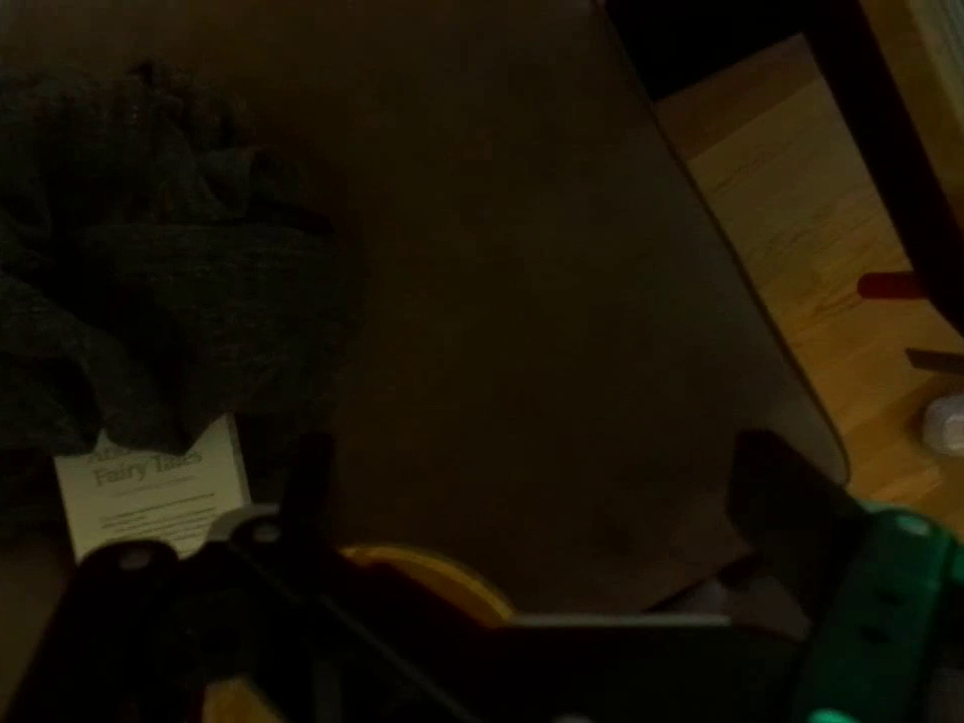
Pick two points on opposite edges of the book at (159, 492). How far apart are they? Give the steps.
Real span ≈ 13.6 cm
Opposite edges: (64, 507), (247, 480)
Apparent span = √((247 − 64)² + (507 − 480)²) = 185 px
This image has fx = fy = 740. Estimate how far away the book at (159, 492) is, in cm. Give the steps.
Depth = focal length × real span ÷ apparent span = 740 × 13.6 ÷ 185 = 54.4 cm
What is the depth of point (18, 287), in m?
0.473
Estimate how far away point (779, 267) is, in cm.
122.2
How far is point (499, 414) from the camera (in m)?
0.648
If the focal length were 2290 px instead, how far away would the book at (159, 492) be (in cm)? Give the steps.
Depth = focal length × real span ÷ apparent span = 2290 × 13.6 ÷ 185 = 168.3 cm
